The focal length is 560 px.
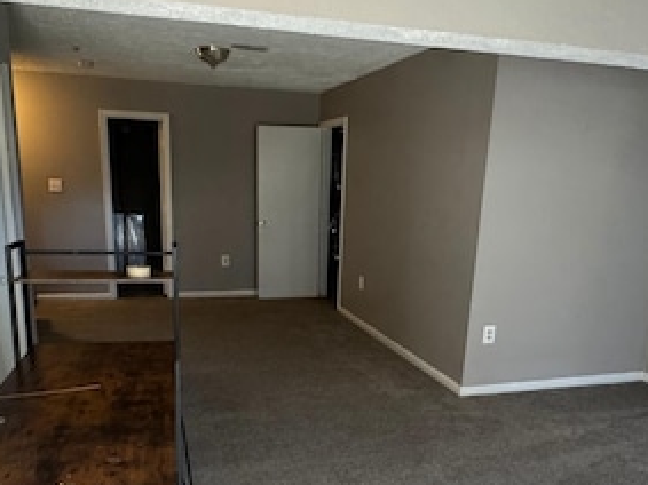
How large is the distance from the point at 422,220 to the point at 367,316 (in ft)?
4.24

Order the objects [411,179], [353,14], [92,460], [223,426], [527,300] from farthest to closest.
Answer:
[411,179] → [527,300] → [223,426] → [353,14] → [92,460]

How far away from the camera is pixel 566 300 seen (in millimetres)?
3849

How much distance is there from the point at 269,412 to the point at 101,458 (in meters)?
2.04

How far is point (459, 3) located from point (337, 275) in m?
4.00

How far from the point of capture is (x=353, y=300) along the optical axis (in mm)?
5536

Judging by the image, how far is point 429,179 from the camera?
4.23m

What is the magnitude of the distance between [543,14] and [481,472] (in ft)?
6.64

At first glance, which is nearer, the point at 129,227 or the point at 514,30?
the point at 514,30

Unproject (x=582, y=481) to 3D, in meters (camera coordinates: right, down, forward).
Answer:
(1.26, 1.18, 2.60)

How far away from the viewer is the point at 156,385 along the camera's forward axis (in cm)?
193

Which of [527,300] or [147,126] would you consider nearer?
[527,300]

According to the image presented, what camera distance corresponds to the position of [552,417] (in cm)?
337

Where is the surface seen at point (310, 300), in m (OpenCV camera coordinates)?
(-0.16, 0.74, 6.47)

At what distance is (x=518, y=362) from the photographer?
3.78m

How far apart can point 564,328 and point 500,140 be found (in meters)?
1.37

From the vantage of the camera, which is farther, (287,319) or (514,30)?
(287,319)

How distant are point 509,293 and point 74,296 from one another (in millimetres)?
4700

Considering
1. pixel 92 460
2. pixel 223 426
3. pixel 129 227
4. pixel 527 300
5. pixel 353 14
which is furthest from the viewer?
pixel 129 227

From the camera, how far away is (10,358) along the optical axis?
2977 mm

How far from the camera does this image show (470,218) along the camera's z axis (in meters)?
3.69

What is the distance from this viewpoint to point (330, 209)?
6.64 meters

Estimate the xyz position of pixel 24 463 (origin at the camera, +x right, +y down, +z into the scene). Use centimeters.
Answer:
(-75, 56, 131)
